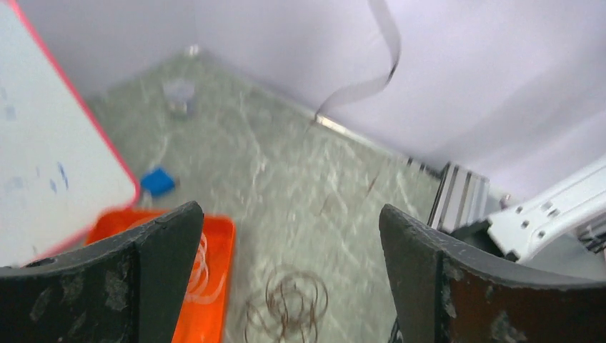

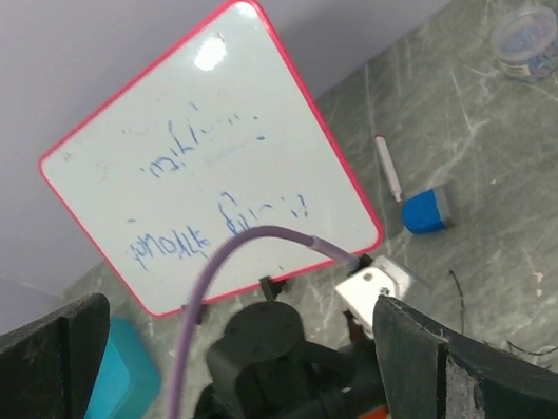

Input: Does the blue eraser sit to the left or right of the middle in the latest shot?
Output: right
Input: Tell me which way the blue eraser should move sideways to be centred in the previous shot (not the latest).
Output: right
